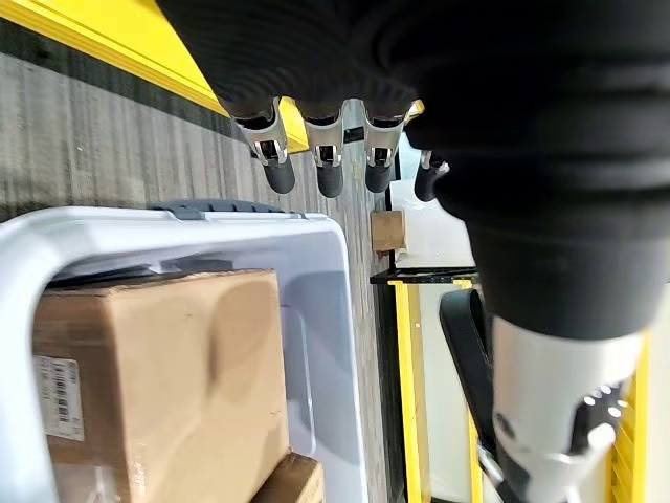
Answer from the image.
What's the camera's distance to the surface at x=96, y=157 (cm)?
approximately 57.4 cm

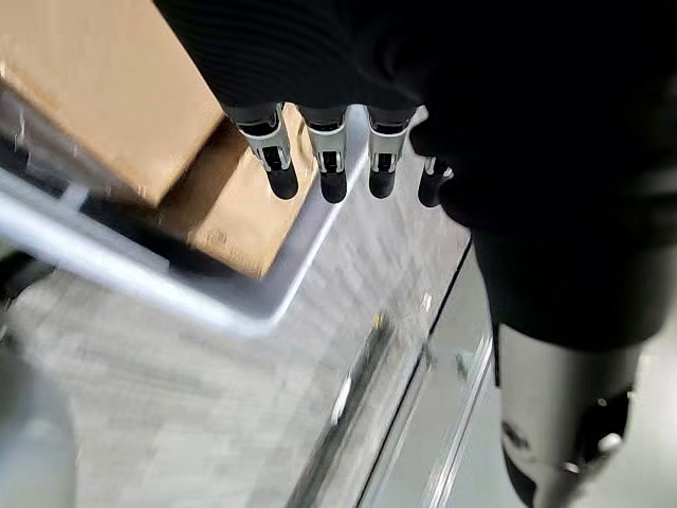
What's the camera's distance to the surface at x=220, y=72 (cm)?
approximately 8.1 cm

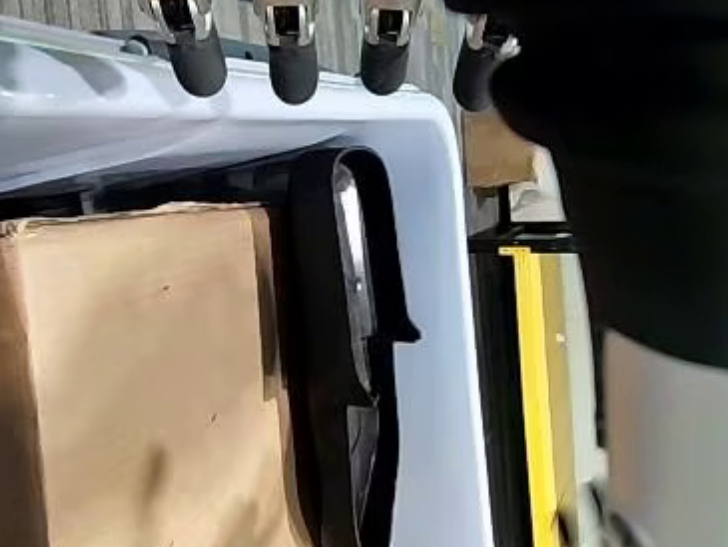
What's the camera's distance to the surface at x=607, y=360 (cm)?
approximately 7.6 cm

